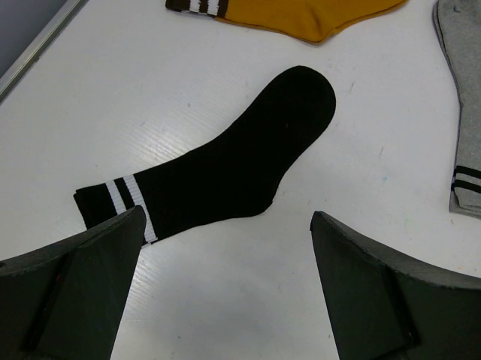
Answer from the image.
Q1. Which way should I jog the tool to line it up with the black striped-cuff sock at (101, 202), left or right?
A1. Pretty sure it's left.

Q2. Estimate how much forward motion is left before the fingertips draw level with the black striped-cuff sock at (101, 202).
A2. 3.2 inches.

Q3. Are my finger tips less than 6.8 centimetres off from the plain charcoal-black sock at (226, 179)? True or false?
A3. false

